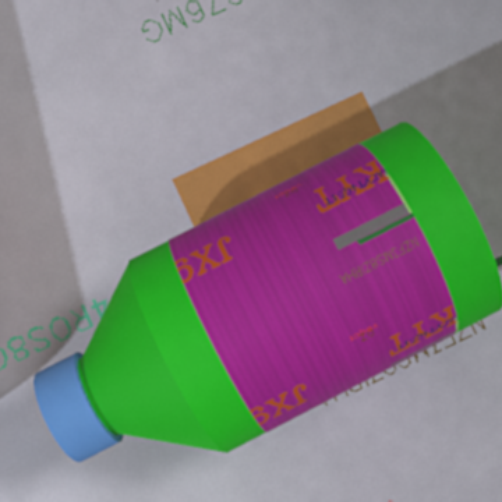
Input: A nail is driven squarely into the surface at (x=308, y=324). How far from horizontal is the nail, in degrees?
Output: 73°
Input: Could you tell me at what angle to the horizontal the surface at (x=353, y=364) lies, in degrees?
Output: 52°
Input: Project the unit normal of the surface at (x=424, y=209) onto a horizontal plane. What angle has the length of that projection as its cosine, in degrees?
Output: 85°
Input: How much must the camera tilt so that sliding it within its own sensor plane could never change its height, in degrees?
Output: 6°
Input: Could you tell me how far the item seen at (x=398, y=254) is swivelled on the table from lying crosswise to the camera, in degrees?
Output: 27°
